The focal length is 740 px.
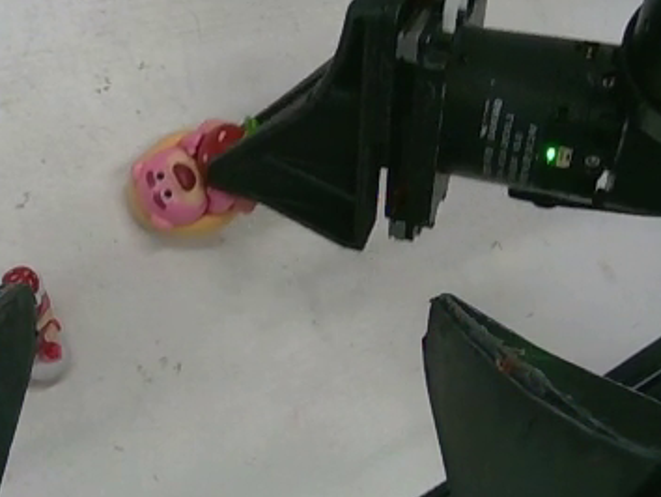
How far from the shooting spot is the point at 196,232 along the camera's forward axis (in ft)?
1.223

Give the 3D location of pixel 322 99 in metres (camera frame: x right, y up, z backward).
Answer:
(-0.003, 0.054, -0.269)

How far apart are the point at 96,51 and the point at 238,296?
15.0 centimetres

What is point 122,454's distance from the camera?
328 mm

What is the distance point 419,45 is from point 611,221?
0.363 meters

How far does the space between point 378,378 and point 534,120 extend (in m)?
0.201

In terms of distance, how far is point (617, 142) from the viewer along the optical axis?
245 mm

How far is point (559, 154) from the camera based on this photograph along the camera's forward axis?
251 mm

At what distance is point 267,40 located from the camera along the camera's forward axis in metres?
0.438

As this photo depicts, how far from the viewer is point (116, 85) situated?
377 mm

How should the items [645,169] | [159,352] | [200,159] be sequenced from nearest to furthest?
[645,169]
[200,159]
[159,352]

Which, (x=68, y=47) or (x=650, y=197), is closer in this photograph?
(x=650, y=197)

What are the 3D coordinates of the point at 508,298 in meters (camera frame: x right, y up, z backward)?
(0.111, -0.031, -0.477)

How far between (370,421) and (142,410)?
0.414ft

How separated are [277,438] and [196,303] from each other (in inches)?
3.08

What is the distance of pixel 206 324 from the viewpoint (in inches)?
14.44

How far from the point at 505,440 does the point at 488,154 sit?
168 mm

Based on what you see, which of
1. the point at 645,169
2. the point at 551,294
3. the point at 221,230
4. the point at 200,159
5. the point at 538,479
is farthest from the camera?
the point at 551,294

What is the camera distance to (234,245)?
38.7 centimetres

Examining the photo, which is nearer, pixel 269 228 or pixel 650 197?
pixel 650 197

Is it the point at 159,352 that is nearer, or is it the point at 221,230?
the point at 159,352

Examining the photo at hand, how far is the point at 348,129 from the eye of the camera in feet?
0.896

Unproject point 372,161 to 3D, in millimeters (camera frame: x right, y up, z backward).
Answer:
(15, 31, -267)
